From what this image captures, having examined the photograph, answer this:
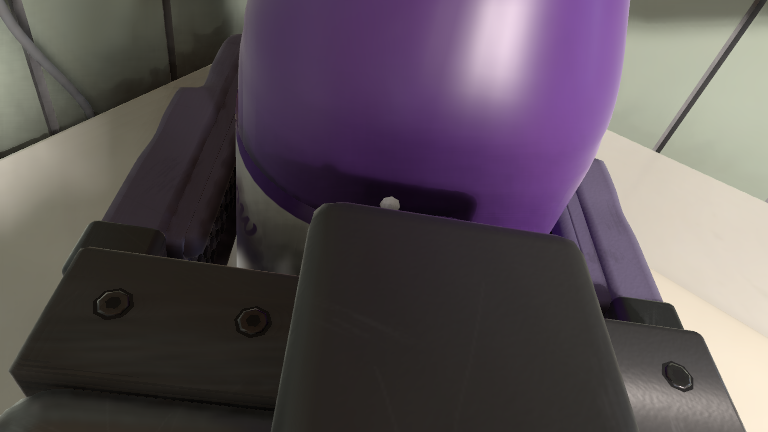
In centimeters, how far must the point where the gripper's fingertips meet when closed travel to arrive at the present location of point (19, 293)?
22.4

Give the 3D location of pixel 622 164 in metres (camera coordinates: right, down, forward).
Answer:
(0.207, -0.045, 0.451)

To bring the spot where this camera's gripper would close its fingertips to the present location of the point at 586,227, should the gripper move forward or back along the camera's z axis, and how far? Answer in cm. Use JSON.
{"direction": "back", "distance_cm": 4.4}

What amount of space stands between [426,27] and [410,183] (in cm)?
2.2

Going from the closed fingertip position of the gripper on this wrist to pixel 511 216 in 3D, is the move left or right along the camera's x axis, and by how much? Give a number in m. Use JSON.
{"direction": "right", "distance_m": 0.018}

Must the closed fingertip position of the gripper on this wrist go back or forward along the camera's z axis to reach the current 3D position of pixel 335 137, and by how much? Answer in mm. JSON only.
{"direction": "back", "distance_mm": 81}

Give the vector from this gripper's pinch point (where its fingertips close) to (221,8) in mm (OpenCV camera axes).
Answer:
(-148, -153, 312)

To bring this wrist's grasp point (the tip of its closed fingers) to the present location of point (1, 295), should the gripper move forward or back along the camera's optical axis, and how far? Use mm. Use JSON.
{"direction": "forward", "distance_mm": 103}

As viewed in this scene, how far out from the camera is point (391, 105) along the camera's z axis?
0.228 ft

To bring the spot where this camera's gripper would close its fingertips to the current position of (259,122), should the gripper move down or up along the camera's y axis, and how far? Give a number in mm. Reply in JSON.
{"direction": "down", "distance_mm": 18}

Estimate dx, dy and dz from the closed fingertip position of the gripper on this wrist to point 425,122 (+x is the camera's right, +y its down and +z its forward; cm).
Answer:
(0.3, 2.0, -8.4)

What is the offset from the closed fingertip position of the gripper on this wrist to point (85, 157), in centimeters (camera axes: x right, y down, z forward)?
(-19.5, -0.5, 18.1)

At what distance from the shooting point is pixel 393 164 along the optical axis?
0.243 ft

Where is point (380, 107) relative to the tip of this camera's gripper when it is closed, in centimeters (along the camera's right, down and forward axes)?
(-0.3, 1.8, -8.5)

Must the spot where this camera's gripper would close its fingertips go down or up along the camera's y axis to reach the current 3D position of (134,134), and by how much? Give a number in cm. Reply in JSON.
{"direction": "up", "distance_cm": 2.3}

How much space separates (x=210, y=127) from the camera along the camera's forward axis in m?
0.109

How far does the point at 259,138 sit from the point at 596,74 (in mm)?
52

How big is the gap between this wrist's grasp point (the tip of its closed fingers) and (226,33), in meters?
0.391

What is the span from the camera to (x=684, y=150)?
51.7 cm

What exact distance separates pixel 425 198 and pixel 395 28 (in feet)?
0.080
